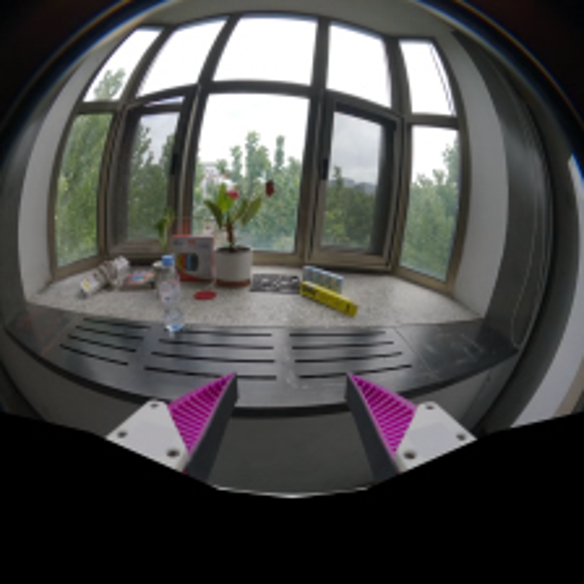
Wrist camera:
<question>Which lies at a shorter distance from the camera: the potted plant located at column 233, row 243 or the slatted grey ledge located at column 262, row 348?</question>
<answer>The closer one is the slatted grey ledge.</answer>
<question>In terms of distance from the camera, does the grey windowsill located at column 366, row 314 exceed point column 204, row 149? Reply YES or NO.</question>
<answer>NO</answer>
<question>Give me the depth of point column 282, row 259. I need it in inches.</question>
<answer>About 53.6 inches.</answer>
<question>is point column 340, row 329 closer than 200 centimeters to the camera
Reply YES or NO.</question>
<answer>YES</answer>
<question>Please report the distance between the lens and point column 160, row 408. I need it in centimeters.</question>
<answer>About 8.9 centimeters from the camera.</answer>
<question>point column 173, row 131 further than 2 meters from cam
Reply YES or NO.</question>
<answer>NO</answer>
